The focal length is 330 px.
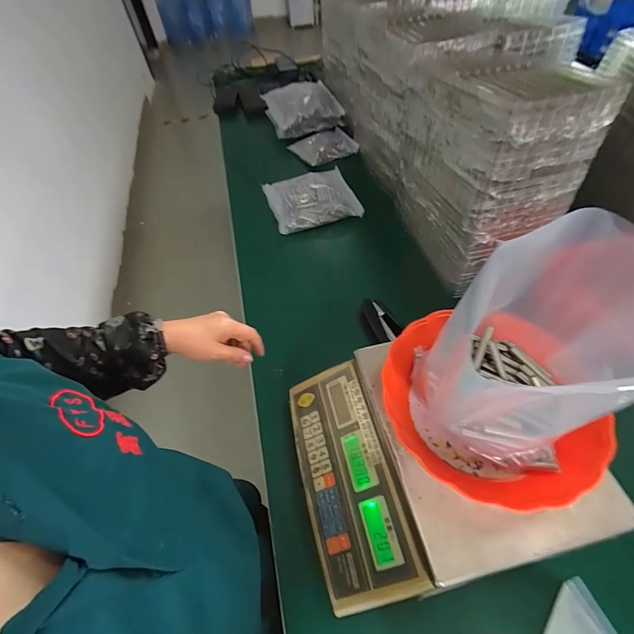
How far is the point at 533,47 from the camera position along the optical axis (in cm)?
65.1

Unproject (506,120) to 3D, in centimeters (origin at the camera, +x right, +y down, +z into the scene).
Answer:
(23.3, -23.9, 41.9)

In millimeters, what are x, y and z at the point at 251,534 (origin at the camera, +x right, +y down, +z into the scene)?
(-67, 226, 335)

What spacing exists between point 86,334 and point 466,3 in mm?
1113

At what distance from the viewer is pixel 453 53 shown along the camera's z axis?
0.607m

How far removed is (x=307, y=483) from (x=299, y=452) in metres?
0.038

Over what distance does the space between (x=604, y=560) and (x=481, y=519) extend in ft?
0.706

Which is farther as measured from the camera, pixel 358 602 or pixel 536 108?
pixel 536 108

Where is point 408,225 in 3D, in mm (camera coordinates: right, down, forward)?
(198, -192, 727)

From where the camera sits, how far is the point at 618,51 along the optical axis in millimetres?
621

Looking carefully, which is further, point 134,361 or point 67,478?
point 134,361

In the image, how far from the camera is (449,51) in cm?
60.6

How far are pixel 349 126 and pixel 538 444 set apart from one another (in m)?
1.039

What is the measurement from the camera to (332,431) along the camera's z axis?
0.410m

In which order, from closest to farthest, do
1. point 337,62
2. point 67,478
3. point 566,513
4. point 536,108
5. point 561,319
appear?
1. point 67,478
2. point 561,319
3. point 566,513
4. point 536,108
5. point 337,62

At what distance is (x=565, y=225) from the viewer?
215mm

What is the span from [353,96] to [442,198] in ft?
1.656

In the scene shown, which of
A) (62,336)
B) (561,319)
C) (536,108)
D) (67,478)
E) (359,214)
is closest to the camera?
(67,478)

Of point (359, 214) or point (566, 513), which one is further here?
point (359, 214)

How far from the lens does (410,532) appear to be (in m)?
0.313

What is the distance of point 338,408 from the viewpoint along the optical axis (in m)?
0.424

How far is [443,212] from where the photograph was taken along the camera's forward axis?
58.1 centimetres

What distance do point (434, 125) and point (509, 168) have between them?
0.585 ft
